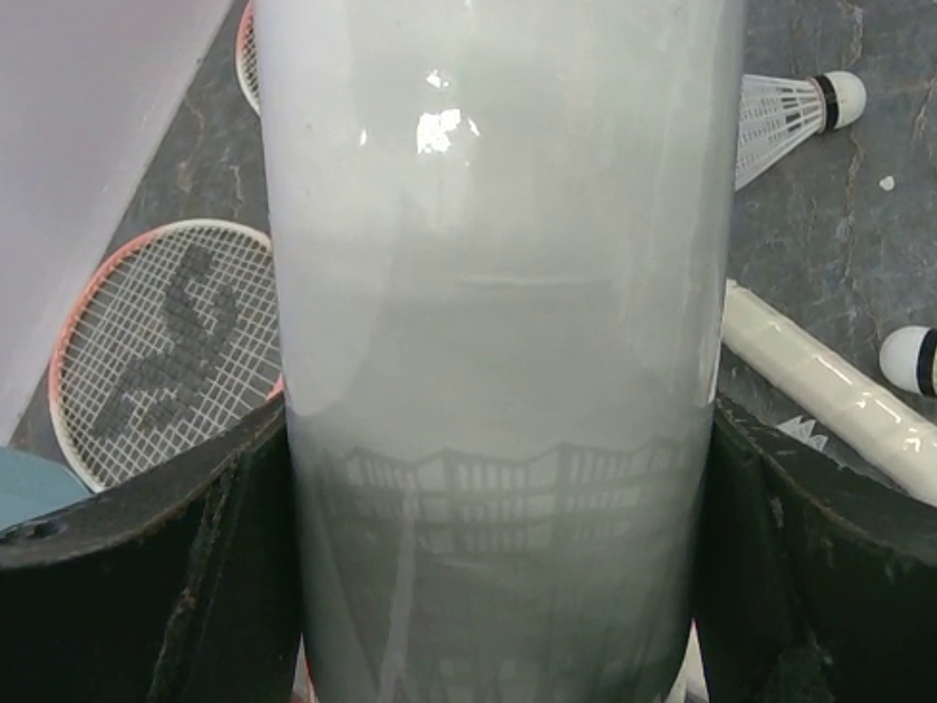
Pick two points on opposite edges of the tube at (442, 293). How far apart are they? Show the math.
Real span ≈ 5.7 cm
Opposite edges: (278, 293), (721, 293)
Span in pixels = 721 − 278 = 443 px
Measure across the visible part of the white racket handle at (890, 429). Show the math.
Real span ≈ 2.5 cm
Opposite edges: (869, 460), (906, 407)
Span in pixels = √((906 − 869)² + (460 − 407)²) = 65 px
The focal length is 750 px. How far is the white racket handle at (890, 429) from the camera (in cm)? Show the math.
Depth = focal length × real span ÷ span in pixels = 750 × 2.5 ÷ 65 = 28.8 cm
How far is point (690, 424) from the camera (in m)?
0.100
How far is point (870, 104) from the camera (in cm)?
36.3
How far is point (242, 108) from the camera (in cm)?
59.0
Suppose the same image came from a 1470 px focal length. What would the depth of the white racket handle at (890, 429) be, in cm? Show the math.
Depth = focal length × real span ÷ span in pixels = 1470 × 2.5 ÷ 65 = 56.5 cm
